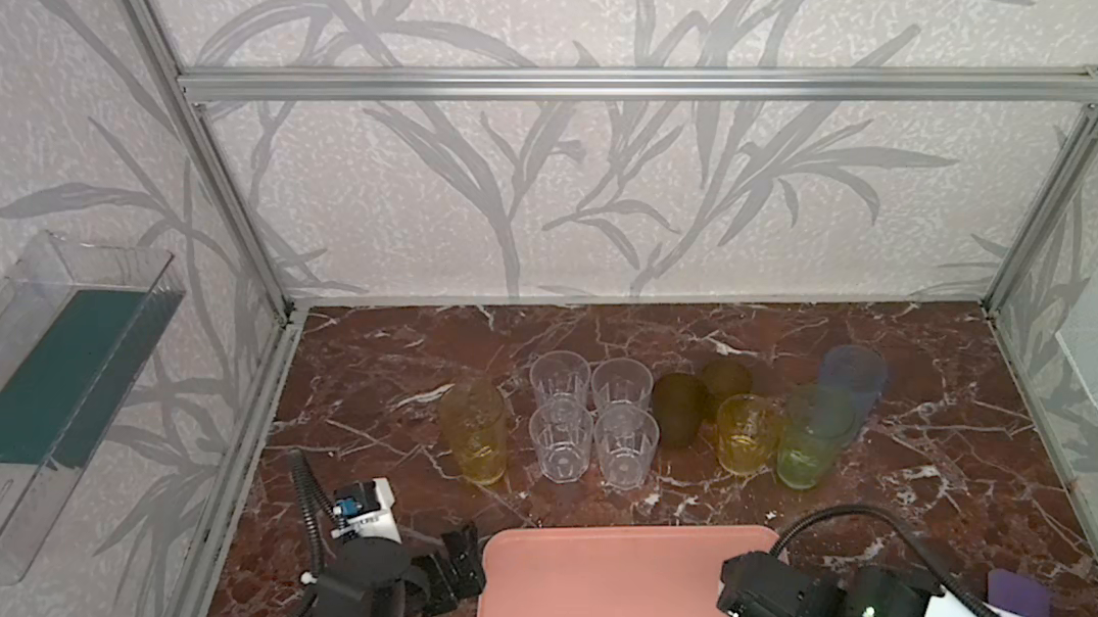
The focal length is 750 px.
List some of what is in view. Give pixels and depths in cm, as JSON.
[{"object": "blue frosted plastic cup", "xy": [847, 376], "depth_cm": 100.4}, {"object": "yellow tall glass", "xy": [470, 410], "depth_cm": 108.6}]
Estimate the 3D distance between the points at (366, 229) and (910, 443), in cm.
87.8
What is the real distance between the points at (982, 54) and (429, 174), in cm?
76.2
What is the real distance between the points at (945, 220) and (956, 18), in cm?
32.7
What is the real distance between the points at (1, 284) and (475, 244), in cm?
62.0
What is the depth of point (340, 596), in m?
0.56
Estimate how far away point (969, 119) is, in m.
1.04
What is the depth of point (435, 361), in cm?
116.1
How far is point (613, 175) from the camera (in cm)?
110.8
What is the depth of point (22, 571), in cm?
58.7
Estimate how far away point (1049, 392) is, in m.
1.16
